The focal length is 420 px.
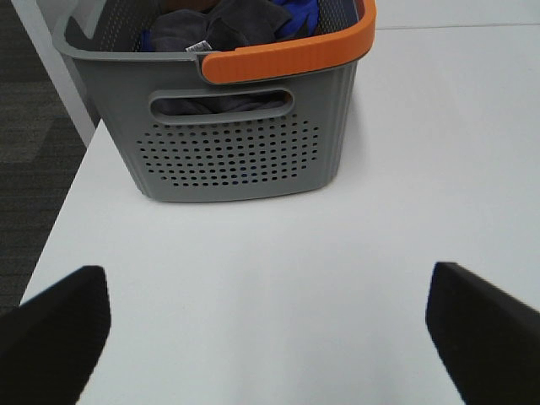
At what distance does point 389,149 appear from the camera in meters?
0.502

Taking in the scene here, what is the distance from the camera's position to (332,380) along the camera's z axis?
333 mm

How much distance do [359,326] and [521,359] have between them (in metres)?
0.293

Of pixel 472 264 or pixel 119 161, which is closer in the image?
pixel 472 264

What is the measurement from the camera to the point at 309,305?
0.375 m

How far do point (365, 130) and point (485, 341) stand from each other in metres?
0.452

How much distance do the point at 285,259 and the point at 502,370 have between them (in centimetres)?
32.3

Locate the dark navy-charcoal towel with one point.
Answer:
(232,22)

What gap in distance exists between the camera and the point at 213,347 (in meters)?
0.354

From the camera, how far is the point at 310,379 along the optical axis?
1.095 ft

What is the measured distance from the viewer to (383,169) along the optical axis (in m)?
0.482

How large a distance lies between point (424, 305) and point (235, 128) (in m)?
0.229

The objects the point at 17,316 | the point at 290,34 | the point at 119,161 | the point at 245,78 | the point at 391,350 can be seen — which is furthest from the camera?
the point at 290,34

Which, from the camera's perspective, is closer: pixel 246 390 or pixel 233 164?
pixel 246 390

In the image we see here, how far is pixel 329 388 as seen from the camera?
0.328m

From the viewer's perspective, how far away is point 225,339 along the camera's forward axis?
1.175ft

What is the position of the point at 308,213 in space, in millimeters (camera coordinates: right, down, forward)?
(43, 31, 444)

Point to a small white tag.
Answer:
[198, 47]

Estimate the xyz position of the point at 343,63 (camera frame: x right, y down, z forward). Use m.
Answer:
(0.059, -0.094, 0.326)
